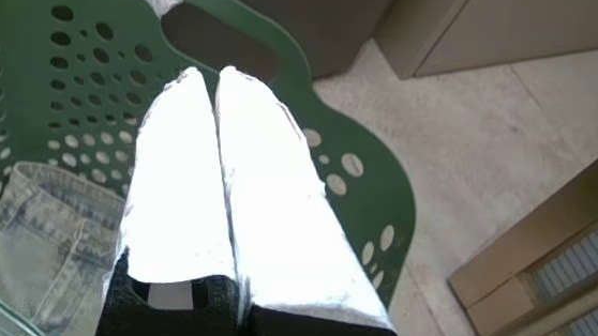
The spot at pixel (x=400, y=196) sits 569 millimetres from the camera.
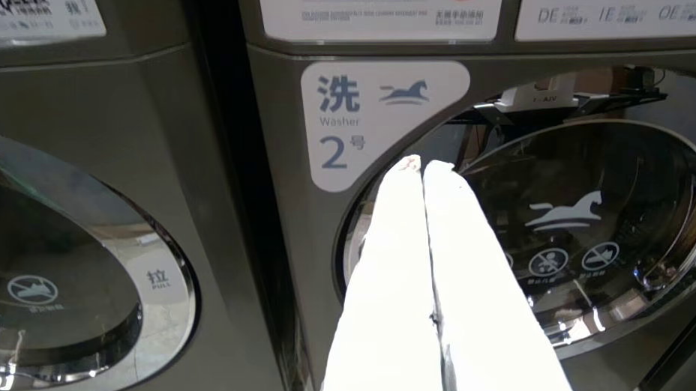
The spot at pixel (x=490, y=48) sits 420 millimetres from the camera.
